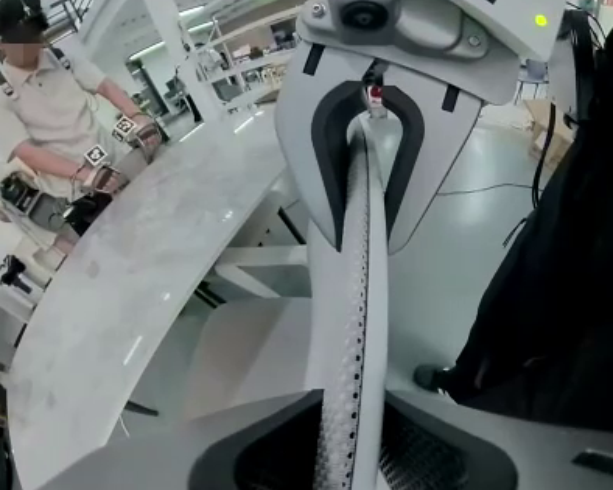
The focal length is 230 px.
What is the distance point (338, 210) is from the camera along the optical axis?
13.7 centimetres

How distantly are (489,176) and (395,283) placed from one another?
1.071 metres

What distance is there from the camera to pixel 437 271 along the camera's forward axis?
3.255 feet

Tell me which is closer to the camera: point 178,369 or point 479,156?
point 178,369

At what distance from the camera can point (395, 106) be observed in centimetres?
10.6

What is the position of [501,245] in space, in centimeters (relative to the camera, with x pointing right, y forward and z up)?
(98.0, 95.0, 2.5)

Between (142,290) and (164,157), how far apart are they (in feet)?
2.067

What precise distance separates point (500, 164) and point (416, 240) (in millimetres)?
1017

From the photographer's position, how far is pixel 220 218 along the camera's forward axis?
38.9cm

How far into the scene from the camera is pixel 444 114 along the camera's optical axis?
0.095 metres

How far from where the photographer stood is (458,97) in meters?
0.091

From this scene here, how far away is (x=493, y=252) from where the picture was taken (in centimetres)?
94.2

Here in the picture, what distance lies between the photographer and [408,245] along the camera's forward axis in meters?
1.144

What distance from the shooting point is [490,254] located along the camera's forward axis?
3.092 feet

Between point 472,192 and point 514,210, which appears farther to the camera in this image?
point 472,192

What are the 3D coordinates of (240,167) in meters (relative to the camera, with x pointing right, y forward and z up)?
(-0.141, 0.493, 0.164)

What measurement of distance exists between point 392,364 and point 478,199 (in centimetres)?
109.6

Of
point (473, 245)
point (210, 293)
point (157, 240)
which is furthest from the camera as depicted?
point (473, 245)

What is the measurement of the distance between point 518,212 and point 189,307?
201.3 centimetres

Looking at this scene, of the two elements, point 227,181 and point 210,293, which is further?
point 210,293

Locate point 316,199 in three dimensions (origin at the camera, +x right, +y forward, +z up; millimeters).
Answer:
(5, 136, 26)

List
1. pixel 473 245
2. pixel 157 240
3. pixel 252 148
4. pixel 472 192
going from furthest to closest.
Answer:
pixel 472 192, pixel 473 245, pixel 252 148, pixel 157 240

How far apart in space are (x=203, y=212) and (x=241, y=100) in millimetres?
3641
